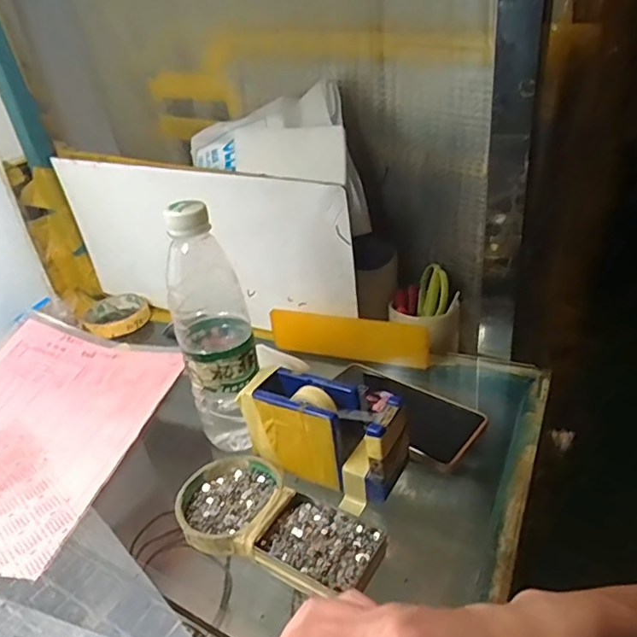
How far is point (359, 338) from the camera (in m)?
0.606
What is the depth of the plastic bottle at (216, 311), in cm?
46.4
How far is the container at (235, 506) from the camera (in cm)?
44.0
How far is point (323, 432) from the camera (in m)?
0.421
